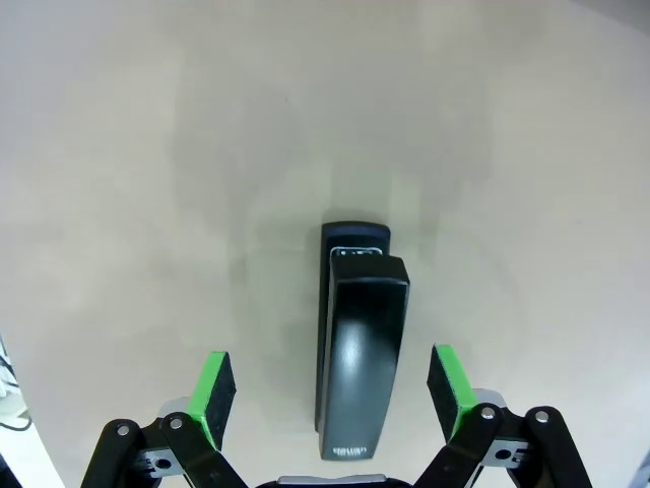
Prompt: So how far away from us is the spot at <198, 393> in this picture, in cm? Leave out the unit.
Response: 11.9

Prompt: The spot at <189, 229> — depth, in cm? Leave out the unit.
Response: 17.2

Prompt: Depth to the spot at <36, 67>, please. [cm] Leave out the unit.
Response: 14.4

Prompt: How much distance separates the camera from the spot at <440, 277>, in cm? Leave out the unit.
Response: 18.4

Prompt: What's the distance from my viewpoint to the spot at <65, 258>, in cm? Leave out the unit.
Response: 17.1

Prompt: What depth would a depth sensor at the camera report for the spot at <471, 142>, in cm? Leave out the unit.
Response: 16.9

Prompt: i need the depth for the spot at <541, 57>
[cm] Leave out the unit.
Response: 15.8

